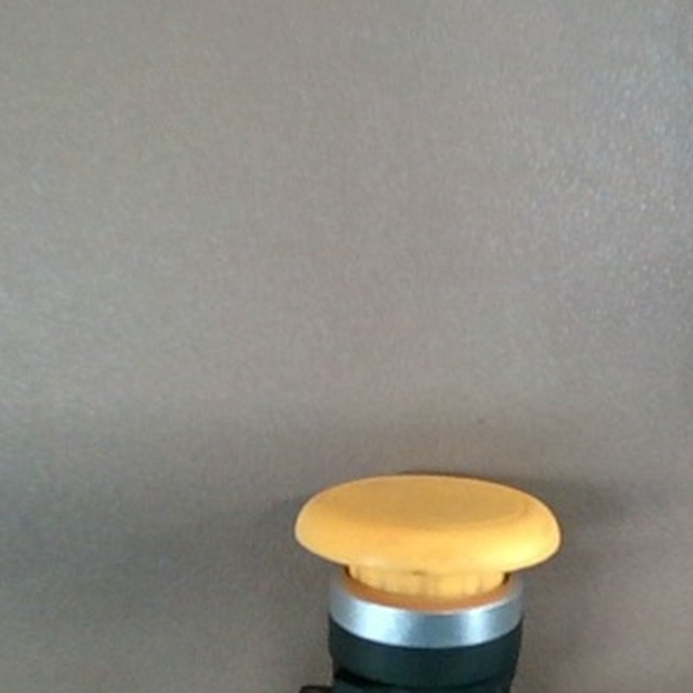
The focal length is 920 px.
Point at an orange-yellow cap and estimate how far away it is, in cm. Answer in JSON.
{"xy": [416, 536], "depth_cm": 12.6}
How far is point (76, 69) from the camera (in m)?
0.147
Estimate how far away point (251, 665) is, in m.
0.159
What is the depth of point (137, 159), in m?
0.149
